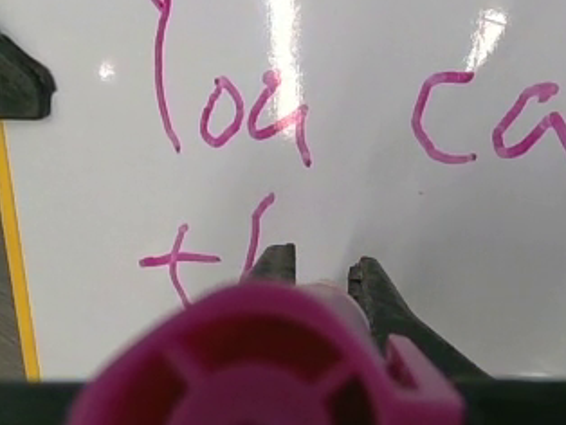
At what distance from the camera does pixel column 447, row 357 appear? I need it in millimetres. 90 mm
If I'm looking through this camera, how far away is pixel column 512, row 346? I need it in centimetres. 17.6 cm
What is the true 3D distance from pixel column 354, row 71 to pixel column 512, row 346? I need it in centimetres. 8.0 cm
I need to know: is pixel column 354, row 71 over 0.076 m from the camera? yes
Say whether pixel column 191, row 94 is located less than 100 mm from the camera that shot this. no
